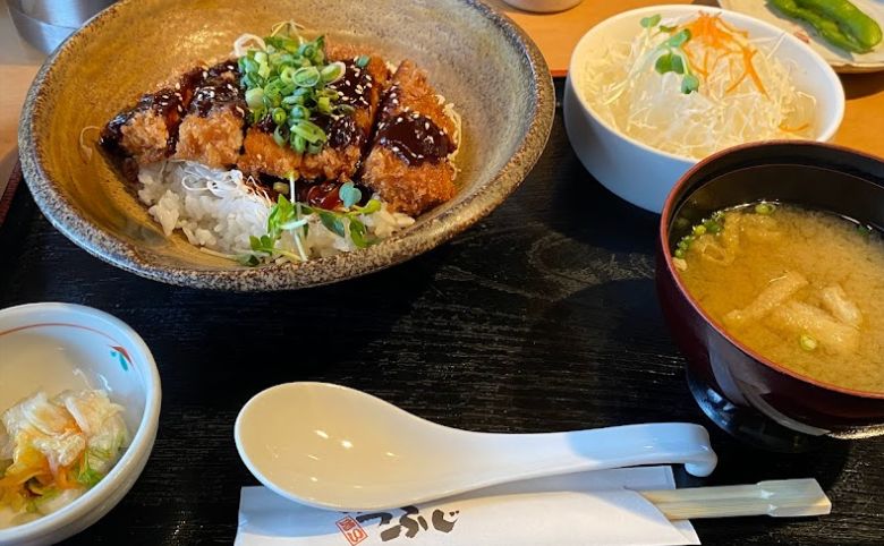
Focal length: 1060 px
**the chopped green onion located at (291,87) how wide
(A) 3.3cm (B) 5.4cm**
(B)

**Need the shredded daikon radish's length.
(A) 5.1cm (B) 21.6cm (C) 10.5cm**
(C)

**What gripper opening do I need for the chopstick? [cm]**
0.9cm

**The white ceramic spoon — how long is it?
(A) 26.5cm (B) 16.6cm**
(B)

**Next: overall length of the white salad bowl located at (656,164).
(A) 22.7cm (B) 43.8cm (C) 11.8cm (D) 84.5cm**
(C)

**Can you estimate how far the white salad bowl located at (656,164) is from the fried pork cutlet located at (411,146)?
(A) 10.2cm (B) 15.3cm**
(A)

